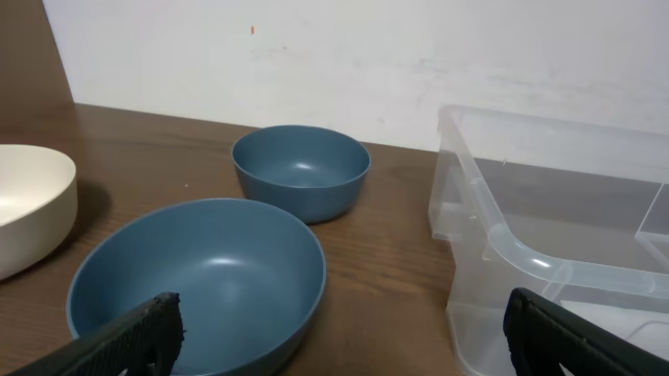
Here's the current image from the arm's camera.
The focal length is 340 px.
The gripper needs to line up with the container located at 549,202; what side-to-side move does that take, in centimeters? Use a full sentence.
The left/right displacement of the container located at 549,202 relative to the tool tip is 27.5 cm right.
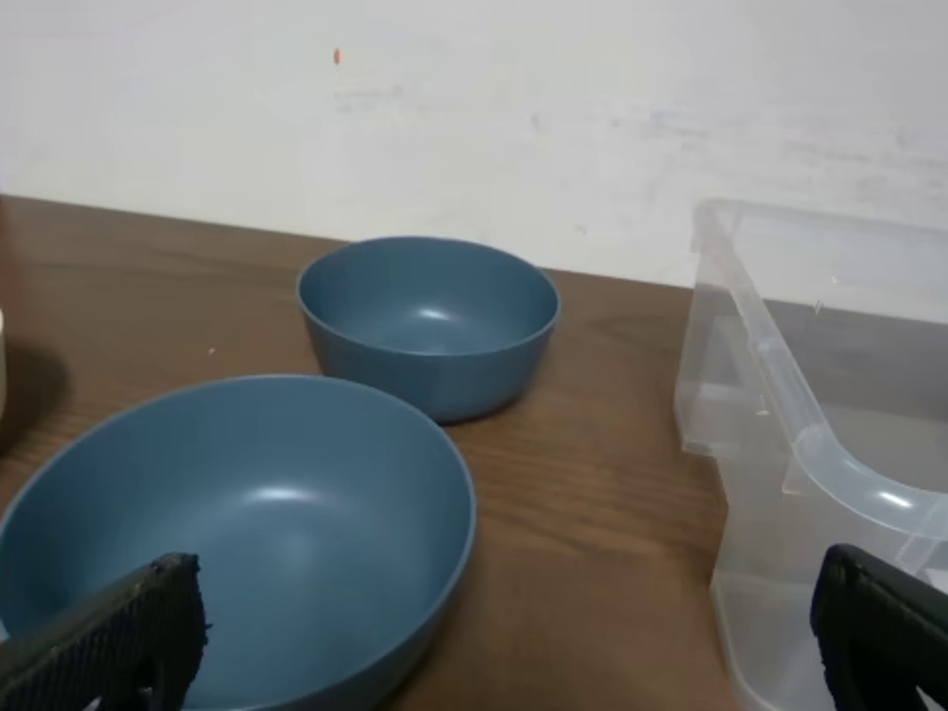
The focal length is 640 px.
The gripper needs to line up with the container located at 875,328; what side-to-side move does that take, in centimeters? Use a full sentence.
The left/right displacement of the container located at 875,328 relative to the tool tip is 24.7 cm right.
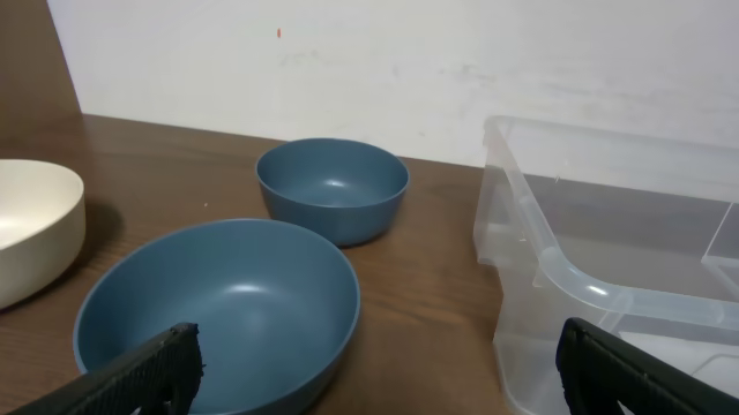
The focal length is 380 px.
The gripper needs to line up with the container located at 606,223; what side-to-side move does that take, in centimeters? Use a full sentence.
The left/right displacement of the container located at 606,223 relative to the tool tip is 27.5 cm right.
